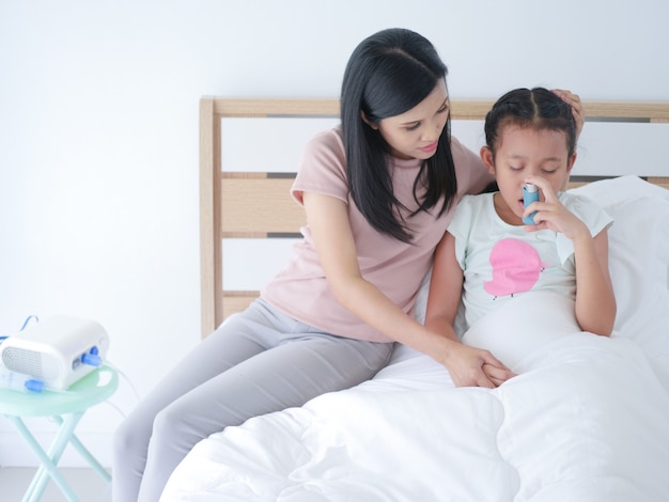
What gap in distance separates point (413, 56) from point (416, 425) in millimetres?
661

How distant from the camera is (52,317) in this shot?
1796 mm

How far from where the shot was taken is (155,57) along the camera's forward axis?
209cm

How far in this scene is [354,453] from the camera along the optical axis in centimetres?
109

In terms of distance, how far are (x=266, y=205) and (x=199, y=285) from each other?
1.12ft

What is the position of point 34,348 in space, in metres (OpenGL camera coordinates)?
(-0.65, -0.21, -1.64)

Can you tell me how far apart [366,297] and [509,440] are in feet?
1.37

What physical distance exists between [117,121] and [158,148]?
138 mm

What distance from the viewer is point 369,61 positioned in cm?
138

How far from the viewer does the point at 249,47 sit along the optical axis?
81.8 inches

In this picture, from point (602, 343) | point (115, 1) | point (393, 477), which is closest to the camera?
point (393, 477)

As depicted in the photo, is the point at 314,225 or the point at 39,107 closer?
the point at 314,225

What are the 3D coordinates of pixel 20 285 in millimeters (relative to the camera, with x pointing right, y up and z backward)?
(-922, -102, -2236)

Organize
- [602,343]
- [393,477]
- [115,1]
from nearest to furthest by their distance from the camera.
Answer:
1. [393,477]
2. [602,343]
3. [115,1]

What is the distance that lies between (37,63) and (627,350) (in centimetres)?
170

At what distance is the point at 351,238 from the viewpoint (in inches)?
57.2

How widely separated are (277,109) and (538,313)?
3.13 ft

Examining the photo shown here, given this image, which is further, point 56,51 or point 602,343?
point 56,51

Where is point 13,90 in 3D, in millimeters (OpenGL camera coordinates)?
(-895, 448, -2119)

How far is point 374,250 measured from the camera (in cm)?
155

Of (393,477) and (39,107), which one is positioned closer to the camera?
(393,477)

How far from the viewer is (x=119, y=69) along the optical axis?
2.10m

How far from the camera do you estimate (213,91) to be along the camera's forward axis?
210 cm
